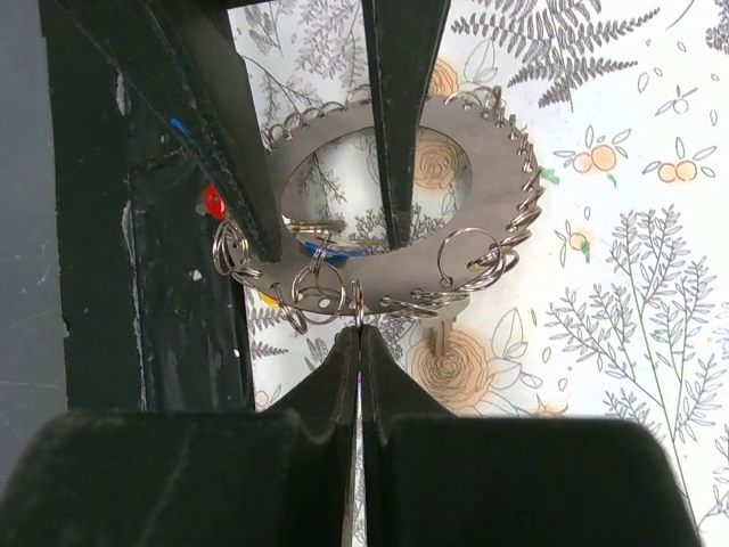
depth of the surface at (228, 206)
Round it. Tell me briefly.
12 centimeters from the camera.
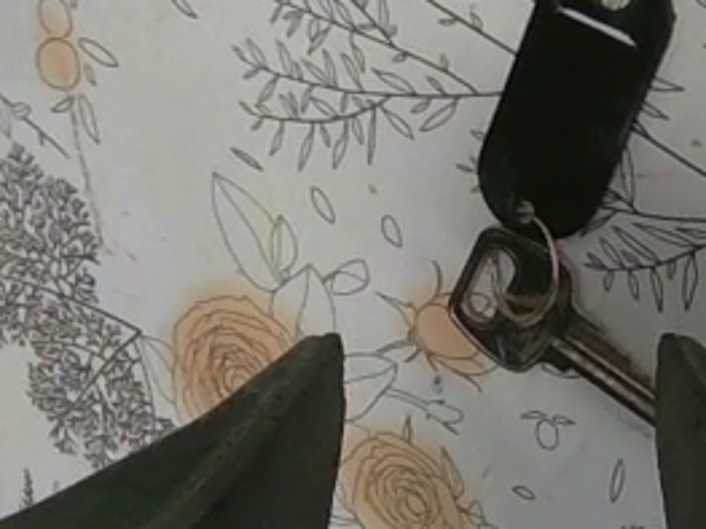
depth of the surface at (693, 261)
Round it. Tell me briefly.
16 centimeters from the camera.
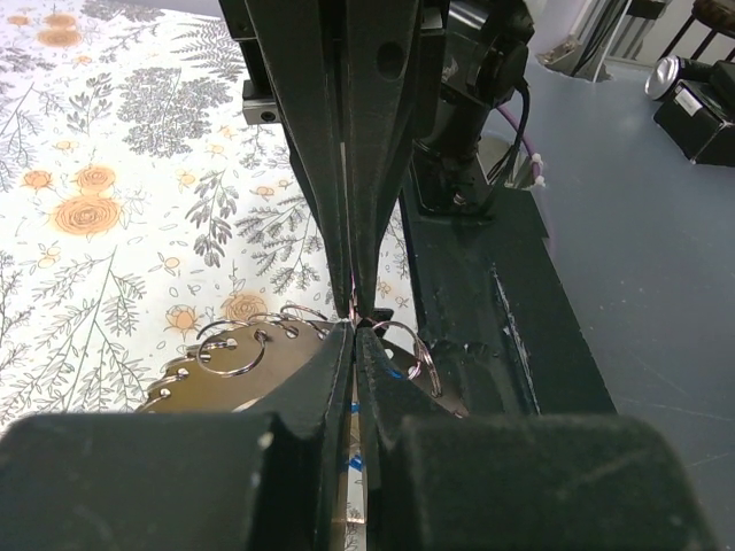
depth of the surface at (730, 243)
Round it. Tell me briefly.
43 centimeters from the camera.
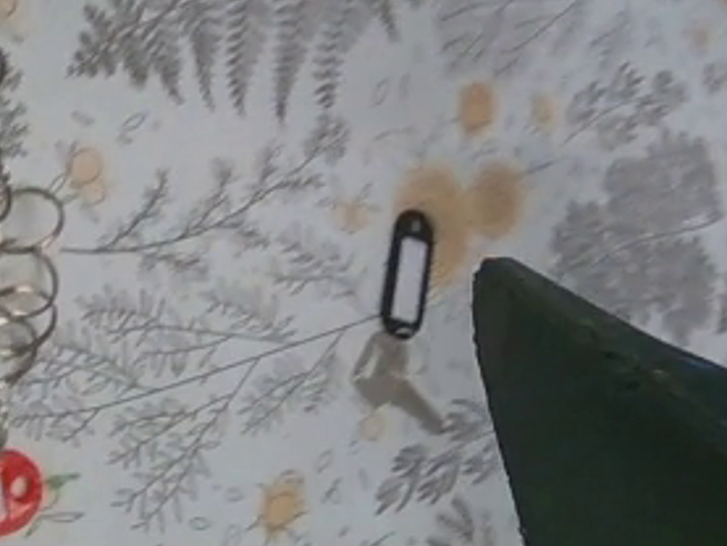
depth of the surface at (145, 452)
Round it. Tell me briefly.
31 centimeters from the camera.
